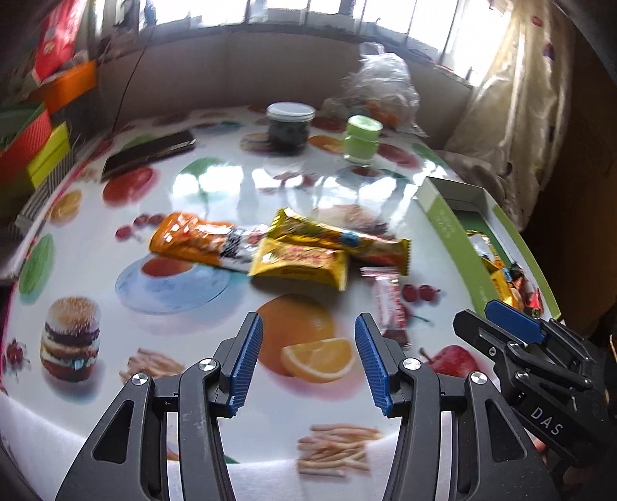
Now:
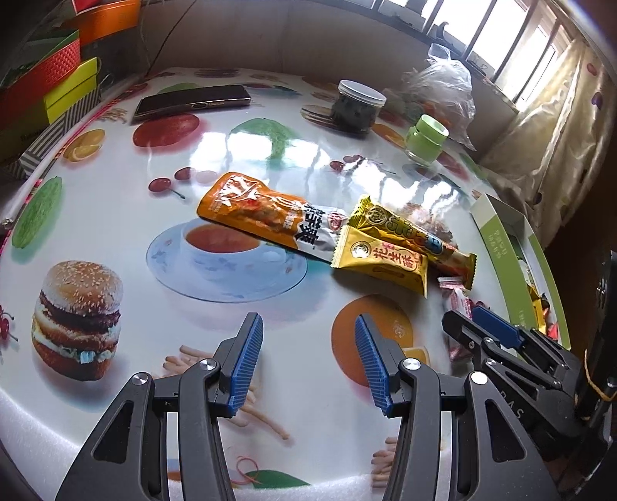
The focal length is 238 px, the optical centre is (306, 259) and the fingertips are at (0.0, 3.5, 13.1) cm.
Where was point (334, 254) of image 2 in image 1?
[251, 265]
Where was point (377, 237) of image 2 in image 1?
[289, 243]
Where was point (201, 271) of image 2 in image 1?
[152, 293]
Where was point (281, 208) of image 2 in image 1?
[207, 235]
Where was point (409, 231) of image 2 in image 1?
[321, 231]
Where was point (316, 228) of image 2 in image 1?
[235, 246]
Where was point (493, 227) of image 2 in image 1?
[438, 208]
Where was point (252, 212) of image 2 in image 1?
[186, 242]
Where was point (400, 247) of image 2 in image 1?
[311, 247]
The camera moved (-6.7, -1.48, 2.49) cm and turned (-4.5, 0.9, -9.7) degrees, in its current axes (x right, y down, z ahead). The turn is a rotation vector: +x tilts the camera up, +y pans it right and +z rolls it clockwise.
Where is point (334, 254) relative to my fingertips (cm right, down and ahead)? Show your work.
Same point in image 1: (251, 265)
Lens distortion: small
With the camera's turn undone = (251, 265) rotated by (4.5, -0.9, 9.7) degrees = (248, 237)
Parallax in x = 248 - 334 = -86 px
Pixels from centre = 248 - 306 = -58 px
Depth = (focal length · move right - pixels from centre · move ahead) / parallax = (238 · (-6.7) - (-58) · 2.49) / (-86) = (-1594.6 - (-144.42)) / (-86) = -1450.18 / (-86) = 16.9 cm
Right of the camera = (x - centre x) · depth / focal length = (334 - 306) · 16.9 / 238 = 2.0 cm
Down from the camera = (y - centre y) · depth / focal length = (254 - 259) · 16.9 / 238 = -0.4 cm
From the fingertips = (right, down, depth) - fingertips = (2.0, -0.4, 16.9) - (0.0, 3.5, 13.1) = (2.0, -3.9, 3.8) cm
Is that point where the fingertips would close? no
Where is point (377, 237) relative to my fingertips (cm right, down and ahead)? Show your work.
Same point in image 1: (289, 243)
Lens distortion: small
With the camera's turn undone = (289, 243) rotated by (4.5, -0.9, 9.7) degrees = (290, 221)
Parallax in x = 290 - 377 = -87 px
Pixels from centre = 290 - 306 = -16 px
Depth = (focal length · move right - pixels from centre · move ahead) / parallax = (238 · (-6.7) - (-16) · 2.49) / (-87) = (-1594.6 - (-39.84)) / (-87) = -1554.76 / (-87) = 17.9 cm
Right of the camera ≈ 5.5 cm
Down from the camera ≈ -1.6 cm
From the fingertips = (right, down, depth) - fingertips = (5.5, -1.6, 17.9) - (0.0, 3.5, 13.1) = (5.5, -5.1, 4.8) cm
Is that point where the fingertips would close? no
